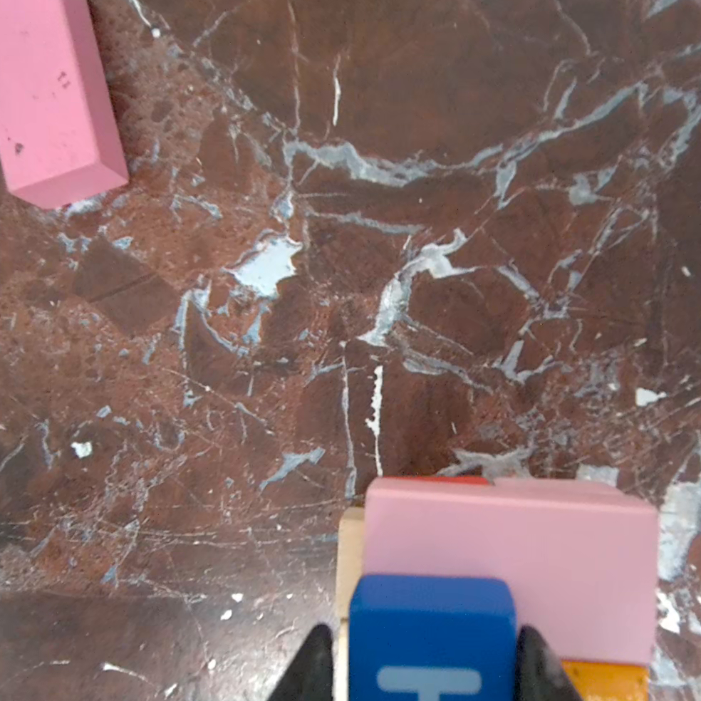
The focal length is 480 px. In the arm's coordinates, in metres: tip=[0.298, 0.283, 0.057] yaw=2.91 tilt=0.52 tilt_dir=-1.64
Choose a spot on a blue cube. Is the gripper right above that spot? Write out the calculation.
Blue cube: pixel (430, 682)
Spot straight below the gripper: (413, 647)
Error right in the image: about 0.004 m
Error up in the image: about 0.000 m
Image right, in the arm's axes = (cos(yaw), sin(yaw)) = (cos(2.91), sin(2.91)) = (-0.973, 0.230)
Image up, in the arm's axes = (-sin(yaw), cos(yaw)) = (-0.230, -0.973)
Move = error right * image right + error up * image up = 0.004 * (-0.973, 0.230) + 0.000 * (-0.230, -0.973) = (-0.004, 0.001) m
Target = tip + move = (0.298, 0.283) + (-0.004, 0.001) = (0.294, 0.284) m
Distance to move = sqrt((-0.004)^2 + 0.001^2) = 0.004 m
Lined up (within 0.02 m)? 0.004 < 0.02, so yes
